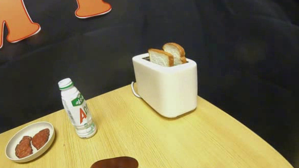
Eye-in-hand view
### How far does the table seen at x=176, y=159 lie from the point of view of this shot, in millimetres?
321mm.

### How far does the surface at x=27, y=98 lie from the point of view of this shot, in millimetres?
598mm.

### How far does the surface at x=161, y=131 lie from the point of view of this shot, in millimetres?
420mm.

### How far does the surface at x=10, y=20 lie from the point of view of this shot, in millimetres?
456mm.

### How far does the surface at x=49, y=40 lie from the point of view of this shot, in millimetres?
572mm.

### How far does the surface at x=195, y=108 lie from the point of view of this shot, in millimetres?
494mm.

